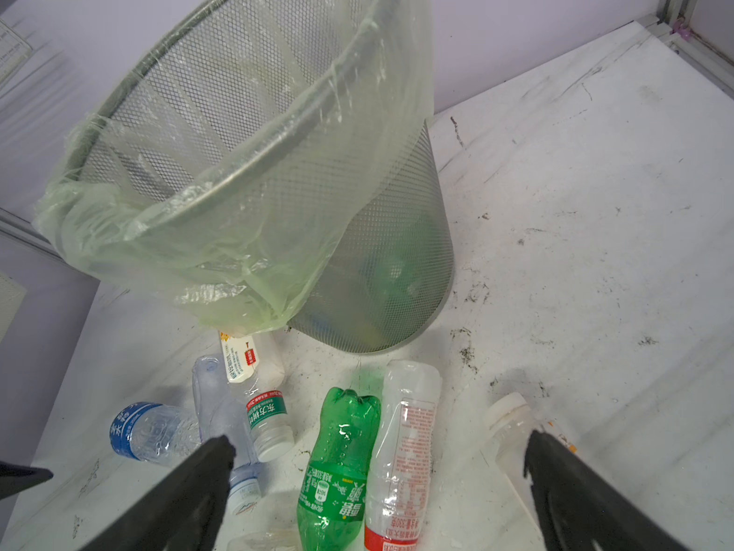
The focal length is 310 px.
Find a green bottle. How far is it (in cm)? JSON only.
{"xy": [332, 491], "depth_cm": 27.6}
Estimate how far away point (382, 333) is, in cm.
32.6
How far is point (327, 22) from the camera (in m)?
0.285
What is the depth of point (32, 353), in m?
0.599
